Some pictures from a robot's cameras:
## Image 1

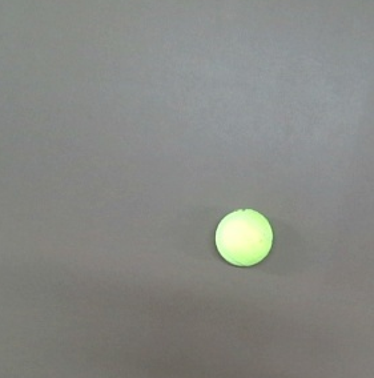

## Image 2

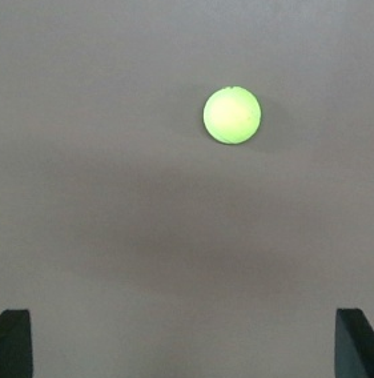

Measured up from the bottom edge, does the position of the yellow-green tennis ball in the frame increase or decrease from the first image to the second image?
Increase.
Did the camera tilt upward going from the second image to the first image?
Yes.
